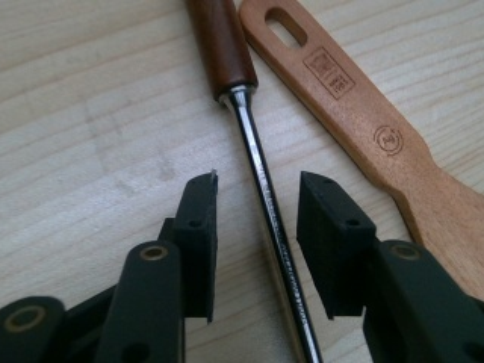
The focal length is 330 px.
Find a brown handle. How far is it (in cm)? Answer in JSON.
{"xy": [218, 32], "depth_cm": 11.6}
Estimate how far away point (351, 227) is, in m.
0.07
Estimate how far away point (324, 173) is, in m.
0.13
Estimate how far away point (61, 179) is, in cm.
12.0
